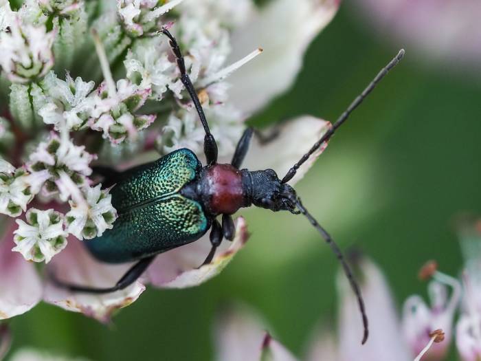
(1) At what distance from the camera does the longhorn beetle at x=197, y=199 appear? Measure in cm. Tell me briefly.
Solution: Estimated at 4.9 centimetres.
